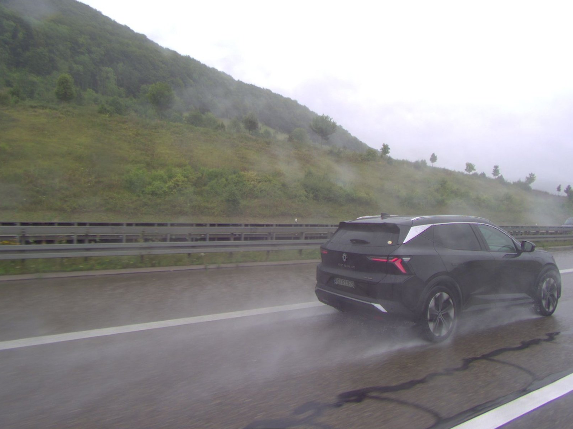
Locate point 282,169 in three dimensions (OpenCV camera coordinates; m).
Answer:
(-0.56, -6.43, 52.72)

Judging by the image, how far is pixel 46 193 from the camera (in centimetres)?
2778

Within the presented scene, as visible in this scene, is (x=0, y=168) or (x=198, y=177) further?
(x=198, y=177)

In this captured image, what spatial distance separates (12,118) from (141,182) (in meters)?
21.3

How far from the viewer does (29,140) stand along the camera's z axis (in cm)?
3699

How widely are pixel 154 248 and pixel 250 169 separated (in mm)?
39399

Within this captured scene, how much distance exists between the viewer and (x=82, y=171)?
3260 cm

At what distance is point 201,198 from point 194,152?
49.5ft

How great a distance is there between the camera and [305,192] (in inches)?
1721

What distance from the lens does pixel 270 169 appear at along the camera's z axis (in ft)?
152

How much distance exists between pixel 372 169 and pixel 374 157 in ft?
28.4

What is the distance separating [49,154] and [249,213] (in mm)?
21142

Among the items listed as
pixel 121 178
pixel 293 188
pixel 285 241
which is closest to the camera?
pixel 285 241

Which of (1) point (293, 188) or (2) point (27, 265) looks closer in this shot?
(2) point (27, 265)

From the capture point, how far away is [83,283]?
8.64 m

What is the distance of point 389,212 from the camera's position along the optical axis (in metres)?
48.4

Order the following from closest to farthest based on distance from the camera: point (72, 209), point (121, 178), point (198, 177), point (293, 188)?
point (72, 209) → point (121, 178) → point (198, 177) → point (293, 188)

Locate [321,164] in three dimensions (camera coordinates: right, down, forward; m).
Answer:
(6.18, -8.53, 62.31)

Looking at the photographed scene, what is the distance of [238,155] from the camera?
175ft

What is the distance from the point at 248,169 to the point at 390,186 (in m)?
24.7

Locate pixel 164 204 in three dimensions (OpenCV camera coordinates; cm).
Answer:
(-1132, -91, 3233)

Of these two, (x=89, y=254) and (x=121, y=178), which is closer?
(x=89, y=254)

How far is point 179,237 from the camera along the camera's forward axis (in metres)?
11.8
